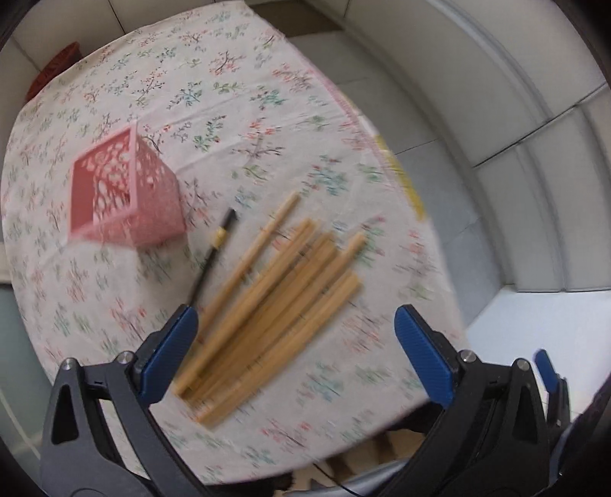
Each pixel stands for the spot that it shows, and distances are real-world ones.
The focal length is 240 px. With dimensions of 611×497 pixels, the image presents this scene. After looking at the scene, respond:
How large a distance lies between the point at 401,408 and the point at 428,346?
22.3cm

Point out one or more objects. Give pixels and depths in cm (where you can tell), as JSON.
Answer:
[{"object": "single black chopstick", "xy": [214, 252], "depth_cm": 22.5}, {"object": "floral tablecloth", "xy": [237, 115], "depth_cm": 25.1}, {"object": "wooden chopsticks", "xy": [275, 306], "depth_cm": 22.0}, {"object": "pink lattice holder", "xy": [122, 191]}]

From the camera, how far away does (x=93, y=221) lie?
5.00 inches

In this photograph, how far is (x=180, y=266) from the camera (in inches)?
8.80

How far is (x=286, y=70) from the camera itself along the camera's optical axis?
0.860 ft

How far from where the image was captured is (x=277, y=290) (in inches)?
8.74

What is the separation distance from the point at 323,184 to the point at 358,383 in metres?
0.219

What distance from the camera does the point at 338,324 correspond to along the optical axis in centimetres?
22.3

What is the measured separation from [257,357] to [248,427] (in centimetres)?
9.5

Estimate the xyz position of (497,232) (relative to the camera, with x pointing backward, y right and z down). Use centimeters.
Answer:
(-55.5, 65.6, -2.8)

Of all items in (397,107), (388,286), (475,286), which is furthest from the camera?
(397,107)

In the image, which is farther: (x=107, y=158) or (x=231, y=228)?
(x=231, y=228)

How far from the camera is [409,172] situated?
23.41 inches

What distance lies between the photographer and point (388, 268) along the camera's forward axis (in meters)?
0.231

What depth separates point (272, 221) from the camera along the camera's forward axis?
23.4 cm

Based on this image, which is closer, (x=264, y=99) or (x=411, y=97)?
(x=264, y=99)

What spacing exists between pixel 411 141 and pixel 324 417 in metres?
0.721

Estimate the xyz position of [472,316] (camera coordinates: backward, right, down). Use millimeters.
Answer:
(-556, 559, 236)
